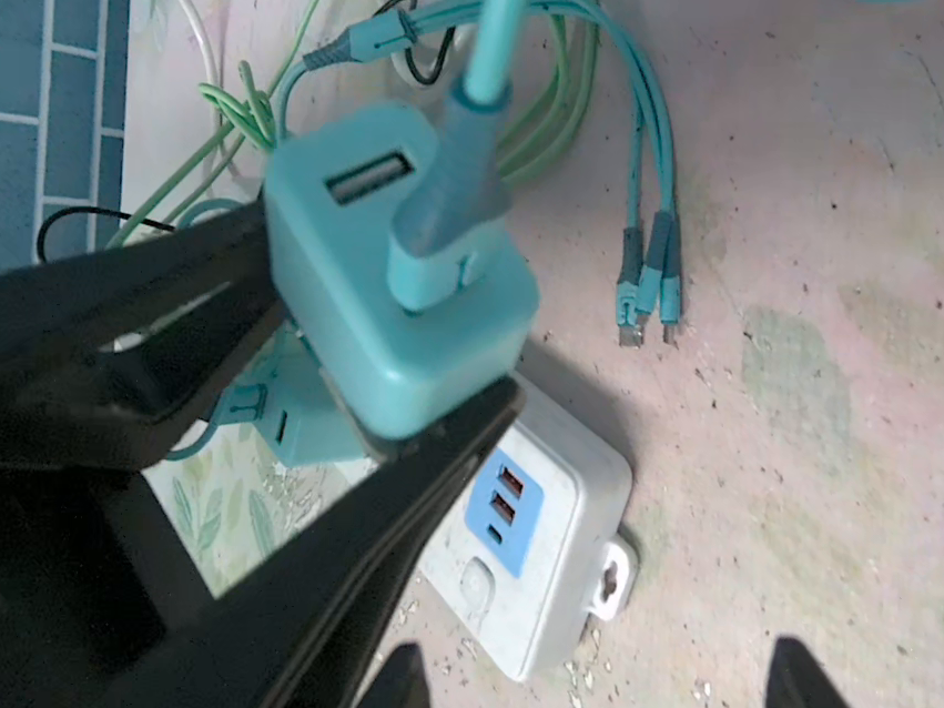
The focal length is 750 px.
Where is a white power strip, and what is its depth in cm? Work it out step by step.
Location: (541, 544)
Opposite edges: (485, 651), (602, 439)
Span in the image = √((602 − 485)² + (651 − 439)²) = 242 px
True span ≈ 8.3 cm
Depth = focal length × true span ÷ span in the image = 750 × 8.3 ÷ 242 = 25.7 cm
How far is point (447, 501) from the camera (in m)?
0.127
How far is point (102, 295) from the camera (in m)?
0.115
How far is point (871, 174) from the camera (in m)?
0.212
